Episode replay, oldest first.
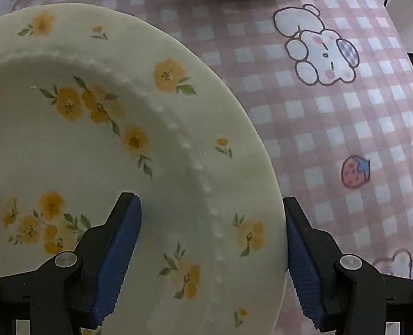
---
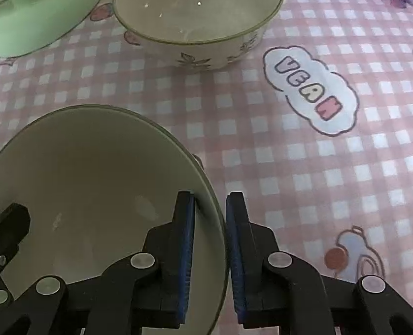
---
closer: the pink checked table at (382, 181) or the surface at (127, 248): the surface at (127, 248)
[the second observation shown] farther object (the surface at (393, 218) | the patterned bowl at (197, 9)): the patterned bowl at (197, 9)
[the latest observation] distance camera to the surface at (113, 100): 0.237 meters
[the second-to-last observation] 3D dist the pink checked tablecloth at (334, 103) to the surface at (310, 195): 0.069 meters
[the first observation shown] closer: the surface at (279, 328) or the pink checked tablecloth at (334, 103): the surface at (279, 328)
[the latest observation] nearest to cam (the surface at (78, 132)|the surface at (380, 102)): the surface at (78, 132)
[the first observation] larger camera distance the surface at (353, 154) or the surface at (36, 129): the surface at (353, 154)
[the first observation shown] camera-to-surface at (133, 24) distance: 0.102 meters
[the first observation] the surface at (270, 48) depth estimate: 0.207 meters
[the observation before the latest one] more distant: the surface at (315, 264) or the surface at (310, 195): the surface at (310, 195)
